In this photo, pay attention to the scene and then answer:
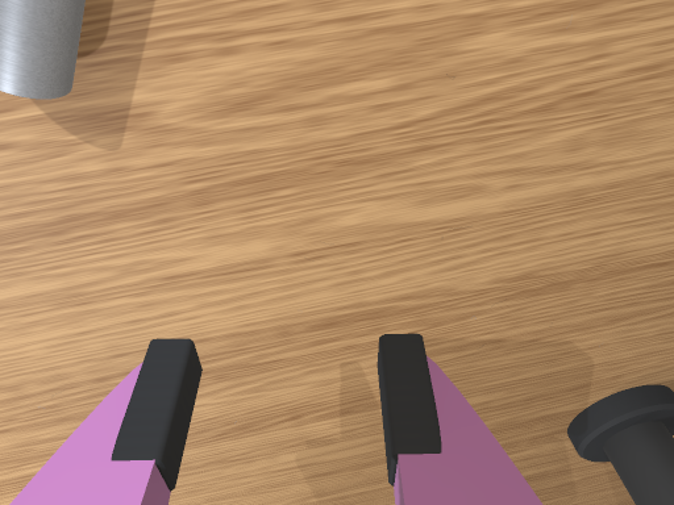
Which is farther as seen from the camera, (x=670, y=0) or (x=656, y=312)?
(x=656, y=312)

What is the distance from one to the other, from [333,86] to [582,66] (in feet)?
0.316

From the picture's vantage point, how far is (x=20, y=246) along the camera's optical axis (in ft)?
0.646

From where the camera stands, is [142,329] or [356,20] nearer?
[356,20]

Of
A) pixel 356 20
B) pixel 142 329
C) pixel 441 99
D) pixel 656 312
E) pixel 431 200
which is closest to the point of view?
pixel 356 20

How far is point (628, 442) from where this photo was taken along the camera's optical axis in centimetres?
37.3

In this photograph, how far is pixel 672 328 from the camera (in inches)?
12.92

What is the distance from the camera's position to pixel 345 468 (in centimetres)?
38.8

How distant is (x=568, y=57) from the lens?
0.598 feet

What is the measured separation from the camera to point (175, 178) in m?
0.188

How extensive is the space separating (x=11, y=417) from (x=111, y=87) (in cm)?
21.1

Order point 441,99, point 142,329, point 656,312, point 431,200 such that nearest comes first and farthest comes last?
point 441,99 → point 431,200 → point 142,329 → point 656,312

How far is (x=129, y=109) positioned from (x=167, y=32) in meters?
0.031

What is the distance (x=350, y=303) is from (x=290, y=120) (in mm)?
109

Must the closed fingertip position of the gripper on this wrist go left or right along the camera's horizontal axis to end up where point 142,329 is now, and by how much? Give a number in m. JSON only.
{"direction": "left", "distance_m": 0.086}

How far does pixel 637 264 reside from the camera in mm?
275

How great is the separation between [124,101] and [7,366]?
0.161 meters

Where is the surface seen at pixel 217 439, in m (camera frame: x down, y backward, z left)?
(0.125, -0.324, 0.079)

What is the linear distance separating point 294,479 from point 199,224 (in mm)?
264

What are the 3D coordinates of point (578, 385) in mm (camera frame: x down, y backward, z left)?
(99, -361, -179)

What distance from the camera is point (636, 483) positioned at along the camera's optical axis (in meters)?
0.361

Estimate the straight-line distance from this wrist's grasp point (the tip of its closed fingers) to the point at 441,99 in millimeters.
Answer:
125

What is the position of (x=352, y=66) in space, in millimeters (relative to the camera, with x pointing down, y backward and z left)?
(-65, -171, -5)

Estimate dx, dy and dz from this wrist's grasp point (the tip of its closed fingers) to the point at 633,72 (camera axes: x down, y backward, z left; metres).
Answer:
(-0.092, -0.089, -0.127)

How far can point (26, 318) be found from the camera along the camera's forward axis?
0.733 feet
